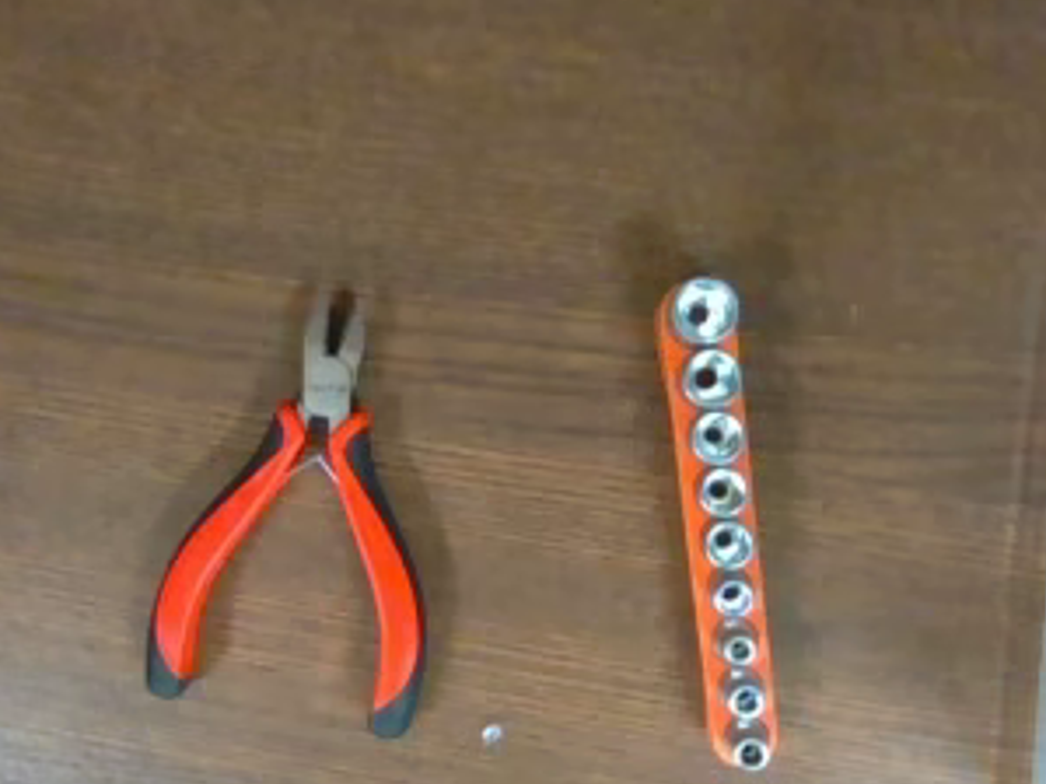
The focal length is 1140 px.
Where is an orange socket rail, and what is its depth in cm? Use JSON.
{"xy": [701, 358], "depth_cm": 26.9}
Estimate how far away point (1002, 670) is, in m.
0.289
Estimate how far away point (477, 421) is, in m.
0.293
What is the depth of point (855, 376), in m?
0.288
